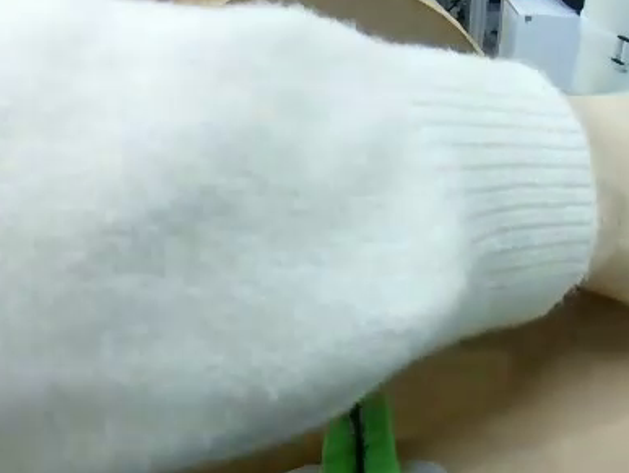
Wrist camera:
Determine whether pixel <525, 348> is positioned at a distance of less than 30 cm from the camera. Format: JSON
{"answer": true}

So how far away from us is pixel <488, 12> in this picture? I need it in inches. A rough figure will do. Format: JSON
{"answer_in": 79}

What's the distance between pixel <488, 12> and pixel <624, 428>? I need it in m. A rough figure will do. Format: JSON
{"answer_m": 2.13}

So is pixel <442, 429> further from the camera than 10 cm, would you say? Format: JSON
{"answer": true}

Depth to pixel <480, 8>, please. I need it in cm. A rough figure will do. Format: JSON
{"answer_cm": 199}

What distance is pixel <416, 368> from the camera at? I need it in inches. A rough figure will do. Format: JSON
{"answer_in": 7}

